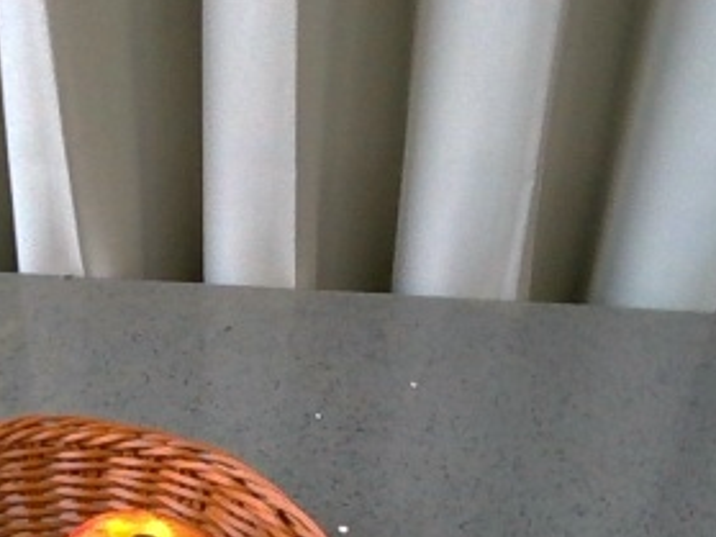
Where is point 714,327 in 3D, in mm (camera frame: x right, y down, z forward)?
(227, 40, 699)

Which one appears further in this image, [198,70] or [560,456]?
[198,70]

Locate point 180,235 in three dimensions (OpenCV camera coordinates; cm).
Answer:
(-12.6, -2.4, 72.6)

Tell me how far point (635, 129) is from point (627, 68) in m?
0.038

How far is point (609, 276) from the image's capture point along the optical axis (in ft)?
2.395

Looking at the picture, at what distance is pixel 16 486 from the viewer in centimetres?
40.8

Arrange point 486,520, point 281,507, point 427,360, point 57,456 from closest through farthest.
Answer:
point 281,507, point 57,456, point 486,520, point 427,360

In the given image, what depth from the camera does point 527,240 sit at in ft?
2.271

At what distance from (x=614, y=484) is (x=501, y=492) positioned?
0.059 metres

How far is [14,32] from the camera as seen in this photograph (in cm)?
60.3

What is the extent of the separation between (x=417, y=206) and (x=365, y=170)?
1.66 inches

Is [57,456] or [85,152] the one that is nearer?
[57,456]

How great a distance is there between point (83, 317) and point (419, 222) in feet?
0.758

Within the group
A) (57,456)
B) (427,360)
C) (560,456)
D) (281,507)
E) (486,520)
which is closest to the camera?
(281,507)

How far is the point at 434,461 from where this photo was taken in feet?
1.762

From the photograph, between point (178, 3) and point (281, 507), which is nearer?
point (281, 507)

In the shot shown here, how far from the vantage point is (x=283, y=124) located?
2.109 ft

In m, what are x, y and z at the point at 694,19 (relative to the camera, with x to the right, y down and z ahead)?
(0.189, -0.140, 0.635)

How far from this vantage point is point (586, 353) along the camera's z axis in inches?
25.77

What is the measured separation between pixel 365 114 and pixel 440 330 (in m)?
0.147

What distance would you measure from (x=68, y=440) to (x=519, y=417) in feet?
0.889

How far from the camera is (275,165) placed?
25.88 inches

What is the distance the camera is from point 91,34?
0.617 metres
